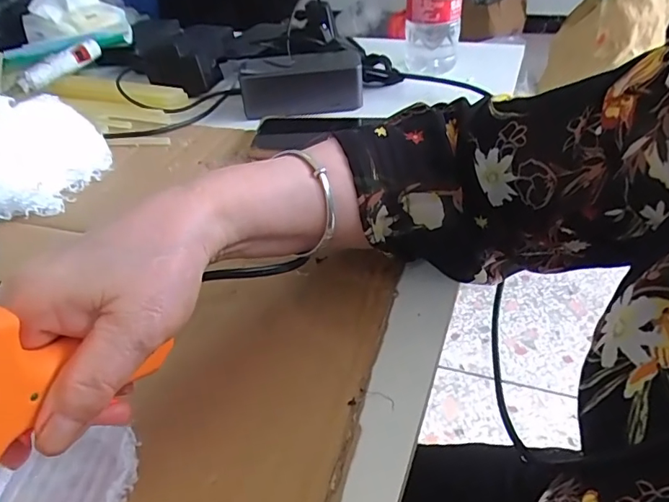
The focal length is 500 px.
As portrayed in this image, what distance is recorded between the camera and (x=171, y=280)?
210mm

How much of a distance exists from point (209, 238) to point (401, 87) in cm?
43.5

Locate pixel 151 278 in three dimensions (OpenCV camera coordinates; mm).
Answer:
(-75, 11, 204)

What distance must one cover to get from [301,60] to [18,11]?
52.3 centimetres

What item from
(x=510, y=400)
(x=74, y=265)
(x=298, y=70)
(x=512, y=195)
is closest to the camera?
(x=74, y=265)

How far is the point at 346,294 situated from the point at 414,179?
8.5cm

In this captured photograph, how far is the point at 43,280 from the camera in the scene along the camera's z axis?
194 millimetres

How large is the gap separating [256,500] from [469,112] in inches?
9.80

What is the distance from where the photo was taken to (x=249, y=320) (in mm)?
301

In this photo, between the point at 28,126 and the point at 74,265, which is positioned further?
the point at 28,126

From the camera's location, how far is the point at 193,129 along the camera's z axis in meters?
0.530

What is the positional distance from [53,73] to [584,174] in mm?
621

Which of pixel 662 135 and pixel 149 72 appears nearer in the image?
pixel 662 135

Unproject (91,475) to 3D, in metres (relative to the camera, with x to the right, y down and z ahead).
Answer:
(-0.113, 0.104, 0.230)

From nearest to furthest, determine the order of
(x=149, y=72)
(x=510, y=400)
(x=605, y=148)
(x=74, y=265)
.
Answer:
(x=74, y=265) → (x=605, y=148) → (x=149, y=72) → (x=510, y=400)

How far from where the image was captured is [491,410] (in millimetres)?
1125

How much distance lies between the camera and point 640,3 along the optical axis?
184.8cm

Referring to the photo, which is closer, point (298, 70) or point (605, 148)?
point (605, 148)

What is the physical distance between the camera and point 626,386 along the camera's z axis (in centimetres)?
22.3

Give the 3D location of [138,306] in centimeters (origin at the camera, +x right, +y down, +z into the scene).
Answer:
(-7.9, 2.2, 20.0)

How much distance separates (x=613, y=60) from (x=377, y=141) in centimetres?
213.3

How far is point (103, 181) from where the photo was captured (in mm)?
457

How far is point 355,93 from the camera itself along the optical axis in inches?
21.40
